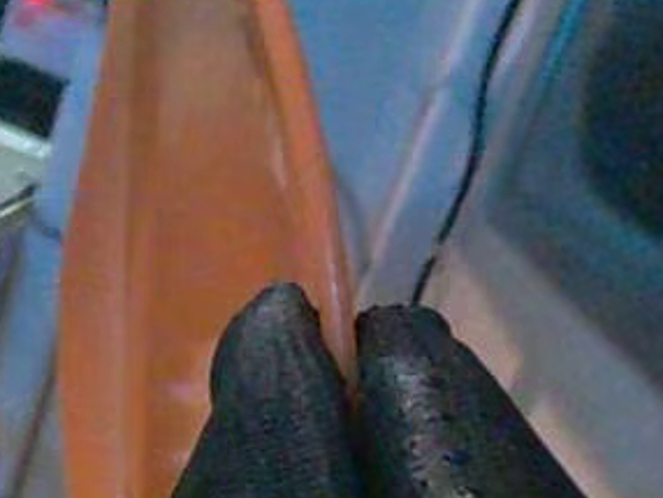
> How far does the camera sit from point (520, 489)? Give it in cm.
About 6.5 cm.
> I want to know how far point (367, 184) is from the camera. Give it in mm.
Roughly 571 mm.
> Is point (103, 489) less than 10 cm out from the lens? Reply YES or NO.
NO
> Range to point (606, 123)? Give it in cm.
Approximately 43.4 cm.
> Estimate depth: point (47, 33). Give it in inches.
It's about 23.2 in away.
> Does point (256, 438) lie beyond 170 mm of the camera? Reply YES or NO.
NO
